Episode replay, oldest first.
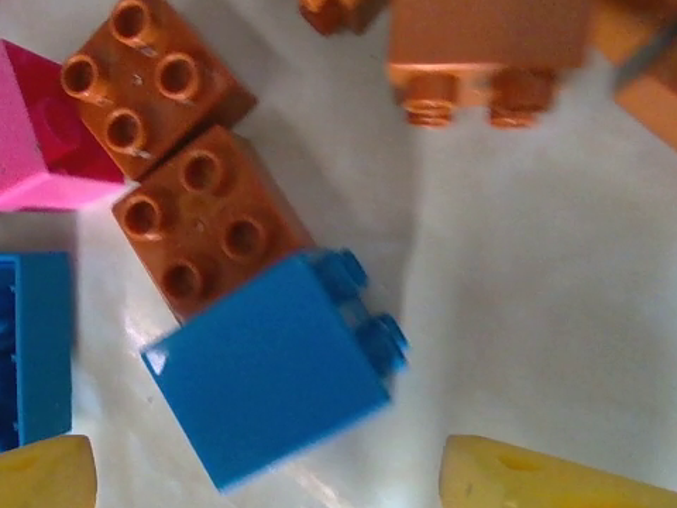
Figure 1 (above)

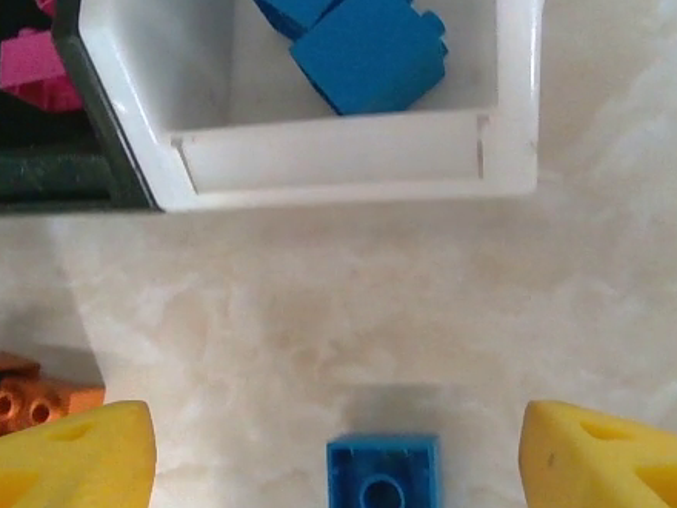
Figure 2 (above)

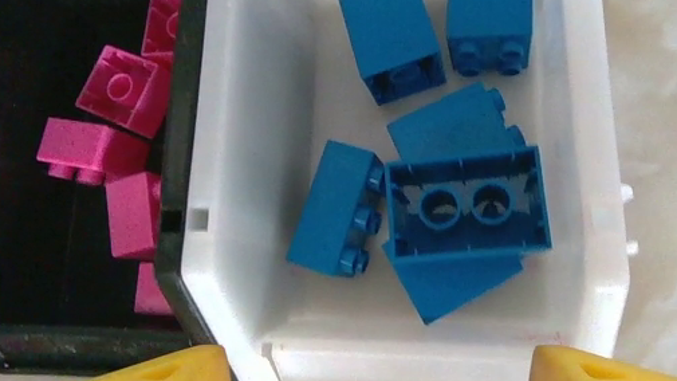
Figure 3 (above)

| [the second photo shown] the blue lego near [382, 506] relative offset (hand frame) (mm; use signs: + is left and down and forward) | -14, 84, 51 |
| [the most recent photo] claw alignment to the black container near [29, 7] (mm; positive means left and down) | 155, -38 |
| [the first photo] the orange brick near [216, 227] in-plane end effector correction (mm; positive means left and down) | 11, -27 |
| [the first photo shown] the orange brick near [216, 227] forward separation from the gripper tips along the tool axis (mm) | 37 |
